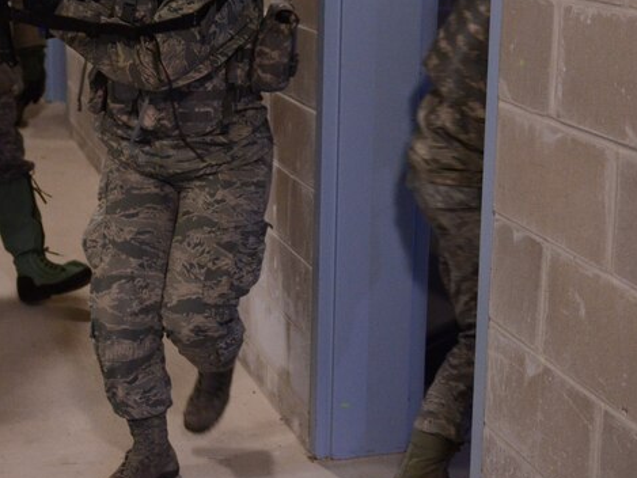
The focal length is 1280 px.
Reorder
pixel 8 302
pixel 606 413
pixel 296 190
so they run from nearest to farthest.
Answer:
pixel 606 413, pixel 296 190, pixel 8 302

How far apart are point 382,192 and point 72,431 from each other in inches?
39.5

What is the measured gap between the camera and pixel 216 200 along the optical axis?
9.19 feet

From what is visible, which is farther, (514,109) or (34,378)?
(34,378)

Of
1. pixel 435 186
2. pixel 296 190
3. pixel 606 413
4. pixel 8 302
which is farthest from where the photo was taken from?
pixel 8 302

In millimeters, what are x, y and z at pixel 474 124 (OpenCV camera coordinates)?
(299, -221, 2477)

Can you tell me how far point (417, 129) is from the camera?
259cm

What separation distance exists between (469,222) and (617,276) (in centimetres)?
81

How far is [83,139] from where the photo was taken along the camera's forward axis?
6160 millimetres

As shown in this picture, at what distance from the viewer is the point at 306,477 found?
300cm

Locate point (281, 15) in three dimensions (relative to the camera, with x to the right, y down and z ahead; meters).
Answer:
(-0.08, -0.47, 2.70)

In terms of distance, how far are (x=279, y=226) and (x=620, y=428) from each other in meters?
1.58

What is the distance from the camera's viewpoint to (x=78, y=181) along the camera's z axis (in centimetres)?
566

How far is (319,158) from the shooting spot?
2.88m

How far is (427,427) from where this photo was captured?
108 inches

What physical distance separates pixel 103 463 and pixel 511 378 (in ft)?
4.31

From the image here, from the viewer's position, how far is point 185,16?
259cm

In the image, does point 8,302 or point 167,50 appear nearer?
point 167,50

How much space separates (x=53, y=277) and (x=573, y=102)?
266 centimetres

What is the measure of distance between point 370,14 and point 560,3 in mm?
1027

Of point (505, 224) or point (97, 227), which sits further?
point (97, 227)

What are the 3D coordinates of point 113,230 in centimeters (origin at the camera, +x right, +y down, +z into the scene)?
(-45, -2, 281)

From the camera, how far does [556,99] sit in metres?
1.85
